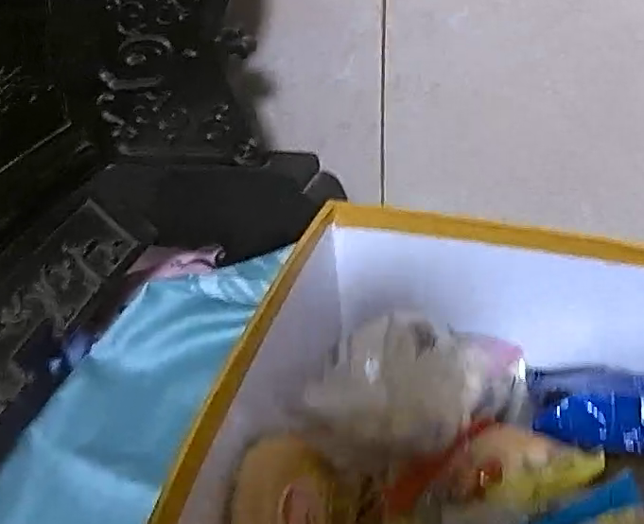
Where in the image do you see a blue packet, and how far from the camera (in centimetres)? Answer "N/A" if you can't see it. column 605, row 420, 25.0cm
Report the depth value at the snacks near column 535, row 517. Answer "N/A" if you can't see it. ~19.0cm
